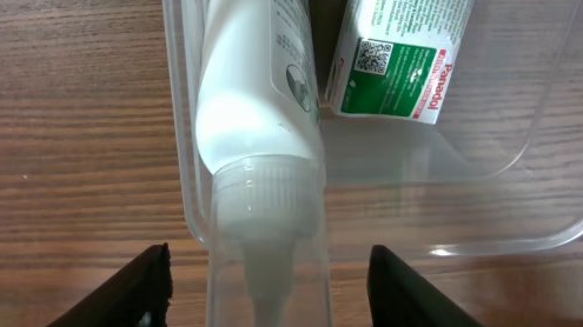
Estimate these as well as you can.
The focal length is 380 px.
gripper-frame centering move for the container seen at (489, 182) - right 13.3 centimetres, down 5.9 centimetres
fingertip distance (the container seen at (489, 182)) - 19.1 centimetres
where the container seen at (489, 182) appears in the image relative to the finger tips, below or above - above
